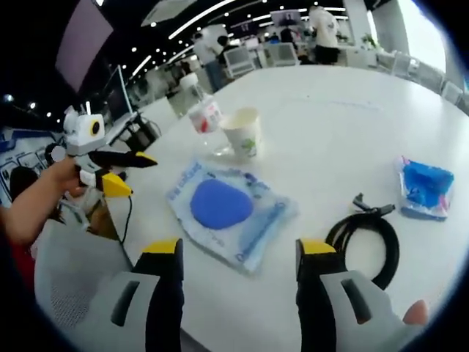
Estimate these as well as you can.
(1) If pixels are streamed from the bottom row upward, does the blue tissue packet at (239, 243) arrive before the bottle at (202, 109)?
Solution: Yes
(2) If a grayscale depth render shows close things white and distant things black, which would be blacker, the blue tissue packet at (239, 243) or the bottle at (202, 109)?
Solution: The bottle
